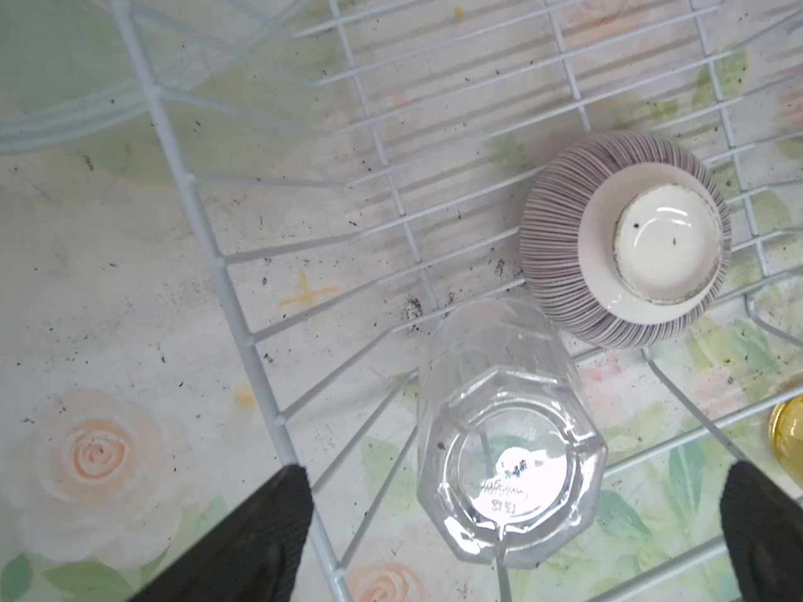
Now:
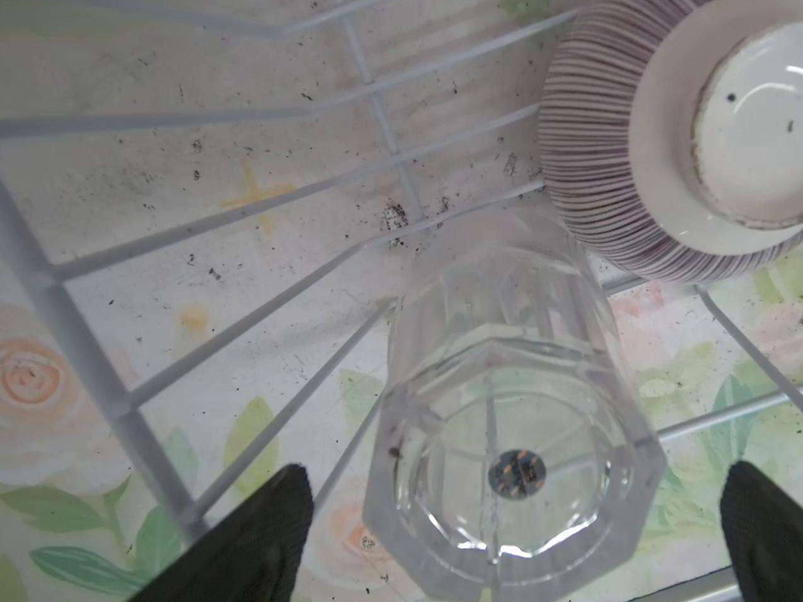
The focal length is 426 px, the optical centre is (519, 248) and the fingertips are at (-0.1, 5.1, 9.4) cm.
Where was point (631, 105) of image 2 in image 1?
[578, 230]
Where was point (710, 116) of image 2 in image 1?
[624, 237]
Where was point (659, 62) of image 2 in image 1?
[592, 205]
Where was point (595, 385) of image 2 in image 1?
[563, 401]
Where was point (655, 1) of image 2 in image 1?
[587, 168]
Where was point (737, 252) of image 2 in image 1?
[655, 322]
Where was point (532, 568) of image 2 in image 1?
[526, 539]
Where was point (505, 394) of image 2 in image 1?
[507, 408]
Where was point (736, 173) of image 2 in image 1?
[644, 270]
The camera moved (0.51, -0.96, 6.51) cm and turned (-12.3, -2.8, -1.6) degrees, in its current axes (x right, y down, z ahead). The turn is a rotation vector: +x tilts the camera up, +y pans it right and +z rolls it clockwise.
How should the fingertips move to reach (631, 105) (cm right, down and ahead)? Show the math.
In image 1: (578, 230)
Lens distortion: small, but non-square pixels can throw off triangulation
Depth by eye ≈ 12.0 cm
Right of the camera ≈ 3.2 cm
Down from the camera ≈ -3.8 cm
Offset = (right, down, depth) − fingertips = (3.2, -3.8, 12.0) − (-0.1, 5.1, 9.4) = (3.3, -8.9, 2.6) cm
Would the fingertips close on that exact spot? no
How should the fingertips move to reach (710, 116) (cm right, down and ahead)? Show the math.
In image 1: (624, 237)
Lens distortion: small
With the camera's turn undone = (624, 237) rotated by (12.3, 2.8, 1.6) degrees = (651, 146)
Disparity in x = 651 − 710 = -59 px
Pixels from centre = 651 − 519 = 132 px
Depth = (focal length × move right − pixels from centre × move ahead) ÷ disparity = (426 × 0.51 − 132 × 6.51) ÷ (-59) = (217.26 − 859.32) ÷ (-59) = -642.06 ÷ (-59) = 10.9 cm
Right of the camera ≈ 4.9 cm
Down from the camera ≈ -3.2 cm
Offset = (right, down, depth) − fingertips = (4.9, -3.2, 10.9) − (-0.1, 5.1, 9.4) = (5.0, -8.3, 1.5) cm
Would the fingertips close on that exact spot? no
